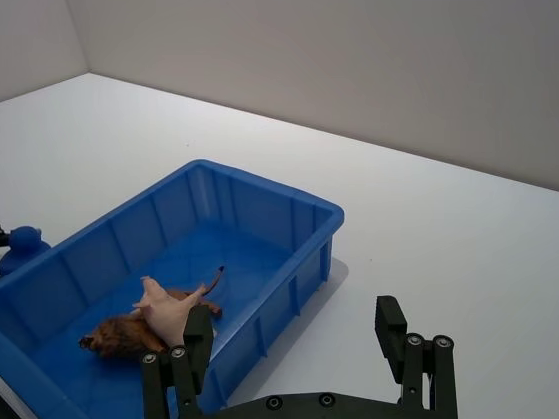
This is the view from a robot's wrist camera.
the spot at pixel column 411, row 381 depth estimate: 13.4 centimetres
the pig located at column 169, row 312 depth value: 28.0 centimetres
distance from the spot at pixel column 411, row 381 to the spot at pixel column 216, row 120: 57.5 centimetres
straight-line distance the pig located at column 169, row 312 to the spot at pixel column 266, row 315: 6.9 centimetres
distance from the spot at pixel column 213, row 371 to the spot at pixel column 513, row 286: 27.3 centimetres
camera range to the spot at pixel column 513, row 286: 34.8 centimetres
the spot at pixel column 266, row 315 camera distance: 28.4 centimetres
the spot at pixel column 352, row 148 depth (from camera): 55.8 centimetres
